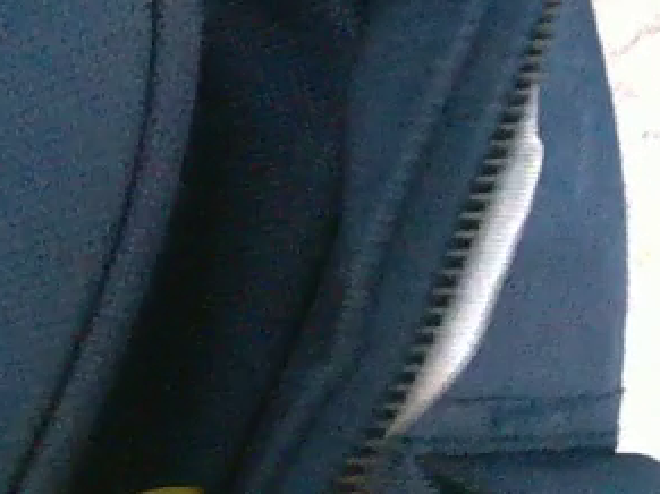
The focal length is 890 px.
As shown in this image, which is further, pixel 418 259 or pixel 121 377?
pixel 121 377

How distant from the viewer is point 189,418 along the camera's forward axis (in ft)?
0.335

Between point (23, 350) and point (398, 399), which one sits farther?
point (23, 350)

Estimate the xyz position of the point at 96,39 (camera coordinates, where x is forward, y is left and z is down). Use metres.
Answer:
(0.102, 0.028, -0.025)

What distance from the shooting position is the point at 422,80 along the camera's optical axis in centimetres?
8.0

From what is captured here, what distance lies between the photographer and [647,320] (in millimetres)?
157

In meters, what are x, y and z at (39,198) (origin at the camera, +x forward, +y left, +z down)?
(0.099, 0.033, -0.006)

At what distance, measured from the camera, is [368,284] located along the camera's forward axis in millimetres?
78

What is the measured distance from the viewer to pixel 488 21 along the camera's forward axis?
0.255ft

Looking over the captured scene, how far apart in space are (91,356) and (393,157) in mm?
44

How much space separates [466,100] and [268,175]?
0.033m

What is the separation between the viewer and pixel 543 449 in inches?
4.70

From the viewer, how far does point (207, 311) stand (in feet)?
0.340

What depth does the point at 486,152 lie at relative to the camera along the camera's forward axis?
74mm

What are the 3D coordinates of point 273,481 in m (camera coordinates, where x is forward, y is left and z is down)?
(0.076, 0.005, 0.020)

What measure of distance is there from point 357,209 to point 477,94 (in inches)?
0.59

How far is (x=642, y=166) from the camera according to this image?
15.2cm

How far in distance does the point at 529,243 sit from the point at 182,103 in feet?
0.151

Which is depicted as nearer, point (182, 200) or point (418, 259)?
point (418, 259)

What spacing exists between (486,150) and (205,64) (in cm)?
4.6
